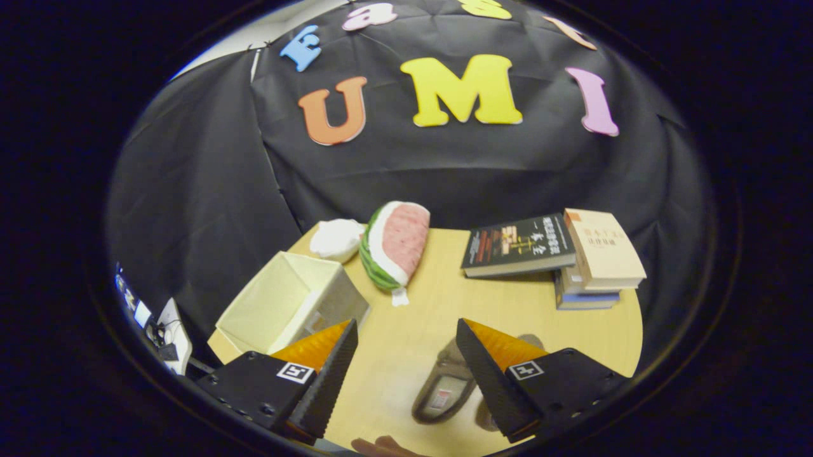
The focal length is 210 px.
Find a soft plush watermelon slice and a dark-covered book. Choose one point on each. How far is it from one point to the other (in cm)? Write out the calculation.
Soft plush watermelon slice: pixel (394, 240), depth ≈ 45.4 cm
Dark-covered book: pixel (521, 246), depth ≈ 41.4 cm
Difference in the image plane ≈ 28.5 cm
Depth difference = 45.4 − 41.4 = 4.0 cm
Distance = √(difference in the image plane² + depth difference²) = √(28.5² + 4.0²) = 28.8 cm
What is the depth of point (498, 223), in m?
0.721
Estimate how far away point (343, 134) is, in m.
0.698
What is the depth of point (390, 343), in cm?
34.6
